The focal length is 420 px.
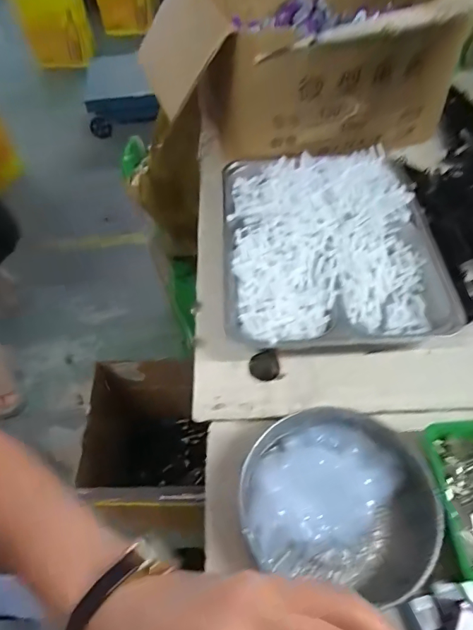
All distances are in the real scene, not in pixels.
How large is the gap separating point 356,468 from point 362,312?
0.541 feet

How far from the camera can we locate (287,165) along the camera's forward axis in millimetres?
515

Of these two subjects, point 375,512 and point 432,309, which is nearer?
point 375,512

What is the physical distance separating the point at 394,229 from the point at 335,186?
81mm

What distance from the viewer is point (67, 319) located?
1.585m

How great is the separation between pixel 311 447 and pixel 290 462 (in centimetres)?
2.2

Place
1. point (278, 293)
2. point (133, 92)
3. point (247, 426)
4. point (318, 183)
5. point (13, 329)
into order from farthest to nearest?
1. point (133, 92)
2. point (13, 329)
3. point (318, 183)
4. point (278, 293)
5. point (247, 426)

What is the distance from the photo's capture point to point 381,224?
1.521ft

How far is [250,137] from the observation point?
53.3 centimetres

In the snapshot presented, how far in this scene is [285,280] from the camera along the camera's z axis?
0.430 meters

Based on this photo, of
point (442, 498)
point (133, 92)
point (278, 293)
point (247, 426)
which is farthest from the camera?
point (133, 92)

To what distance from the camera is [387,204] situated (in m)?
0.470

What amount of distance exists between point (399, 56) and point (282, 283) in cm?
29.4

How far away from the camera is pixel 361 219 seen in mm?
467

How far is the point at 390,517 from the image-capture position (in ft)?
1.068

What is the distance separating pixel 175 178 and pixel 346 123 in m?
0.273

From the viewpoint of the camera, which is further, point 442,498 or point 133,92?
point 133,92

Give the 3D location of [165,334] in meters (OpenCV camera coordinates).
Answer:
(-0.214, 0.062, 1.281)

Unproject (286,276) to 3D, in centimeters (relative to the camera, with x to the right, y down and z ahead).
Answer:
(5.1, -3.8, 43.1)

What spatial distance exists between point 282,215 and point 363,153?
156 mm

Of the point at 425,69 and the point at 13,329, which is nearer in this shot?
the point at 425,69

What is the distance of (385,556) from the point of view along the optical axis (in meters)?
0.309

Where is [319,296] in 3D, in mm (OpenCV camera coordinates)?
(81, -17, 414)
